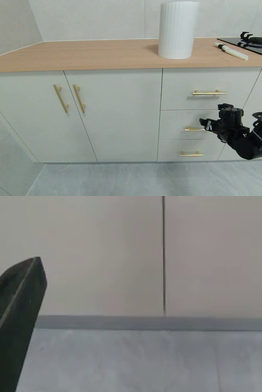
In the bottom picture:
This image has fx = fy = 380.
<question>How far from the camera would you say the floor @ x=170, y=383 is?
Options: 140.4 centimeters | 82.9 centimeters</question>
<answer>82.9 centimeters</answer>
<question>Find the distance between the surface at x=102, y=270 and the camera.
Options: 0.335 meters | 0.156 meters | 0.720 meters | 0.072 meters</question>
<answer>0.720 meters</answer>
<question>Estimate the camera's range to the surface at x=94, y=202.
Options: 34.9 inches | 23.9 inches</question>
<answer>23.9 inches</answer>
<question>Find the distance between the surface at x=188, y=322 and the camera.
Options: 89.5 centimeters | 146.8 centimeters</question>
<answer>89.5 centimeters</answer>
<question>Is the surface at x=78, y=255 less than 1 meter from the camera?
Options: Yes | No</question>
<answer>Yes</answer>
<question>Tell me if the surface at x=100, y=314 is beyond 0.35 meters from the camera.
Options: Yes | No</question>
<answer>Yes</answer>
